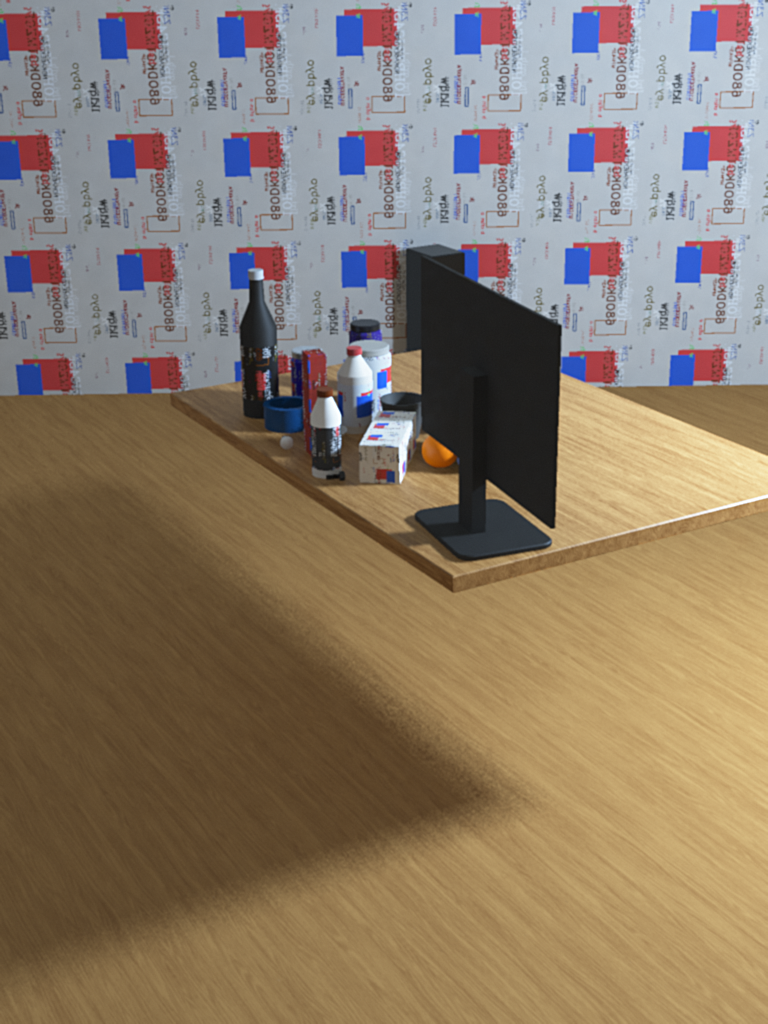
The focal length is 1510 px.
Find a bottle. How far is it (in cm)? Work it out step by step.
Location: (258, 350)
Endpoints: (255, 268), (262, 418)
Size in the image = sqrt((262 - 255)^2 + (418 - 268)^2) = 150 px
Real size ≈ 30.5 cm
Distance = focal length * real size / size in the image = 1510 * 30.5 / 150 = 307.0 cm
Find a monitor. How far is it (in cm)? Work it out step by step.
Location: (489, 412)
Endpoints: (484, 558), (491, 289)
Size in the image = sqrt((491 - 484)^2 + (558 - 289)^2) = 269 px
Real size ≈ 42.6 cm
Distance = focal length * real size / size in the image = 1510 * 42.6 / 269 = 239.1 cm
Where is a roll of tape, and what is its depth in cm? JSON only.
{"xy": [284, 414], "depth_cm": 298.8}
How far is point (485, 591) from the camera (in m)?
3.832
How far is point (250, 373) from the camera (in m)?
3.057
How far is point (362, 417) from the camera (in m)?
2.985
